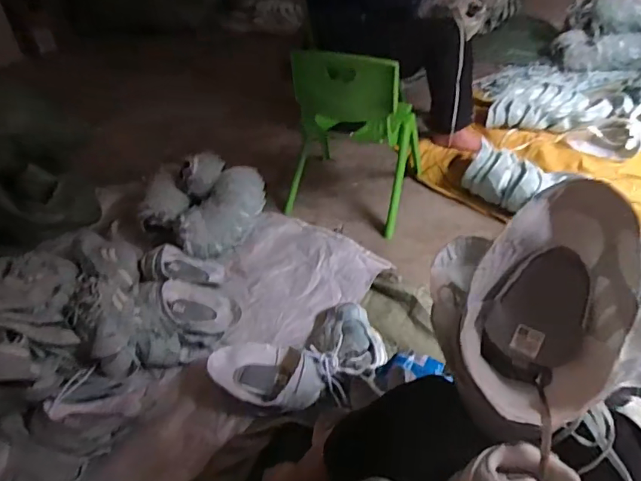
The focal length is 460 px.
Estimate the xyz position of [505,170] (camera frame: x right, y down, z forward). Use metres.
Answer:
(0.572, -0.216, 1.442)

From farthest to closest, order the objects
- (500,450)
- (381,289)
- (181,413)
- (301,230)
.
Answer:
(301,230) > (381,289) > (181,413) > (500,450)

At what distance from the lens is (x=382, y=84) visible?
1.193 meters

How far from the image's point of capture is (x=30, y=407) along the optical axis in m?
0.863

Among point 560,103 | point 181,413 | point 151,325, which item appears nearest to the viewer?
point 181,413

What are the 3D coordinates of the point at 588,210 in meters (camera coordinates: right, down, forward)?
(0.246, -0.028, 0.430)

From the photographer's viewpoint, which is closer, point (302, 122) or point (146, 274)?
point (146, 274)

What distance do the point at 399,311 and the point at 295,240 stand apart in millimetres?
403

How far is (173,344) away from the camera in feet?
3.535

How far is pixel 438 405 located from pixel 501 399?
0.111 metres

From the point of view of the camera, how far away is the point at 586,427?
1.511 feet

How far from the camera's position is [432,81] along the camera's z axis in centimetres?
177.1

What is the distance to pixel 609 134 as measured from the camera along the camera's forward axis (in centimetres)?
174.1

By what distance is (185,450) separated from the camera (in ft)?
3.035

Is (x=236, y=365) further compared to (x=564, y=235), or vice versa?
(x=236, y=365)

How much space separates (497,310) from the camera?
48.0cm

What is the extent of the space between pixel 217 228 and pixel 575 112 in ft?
4.793

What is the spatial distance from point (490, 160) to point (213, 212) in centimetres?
87.7

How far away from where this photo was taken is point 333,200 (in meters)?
1.516

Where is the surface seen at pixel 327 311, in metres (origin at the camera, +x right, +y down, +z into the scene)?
(0.016, 0.180, 1.167)

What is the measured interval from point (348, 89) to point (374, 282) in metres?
0.523

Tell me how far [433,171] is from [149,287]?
1.033 m

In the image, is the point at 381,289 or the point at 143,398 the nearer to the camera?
the point at 143,398
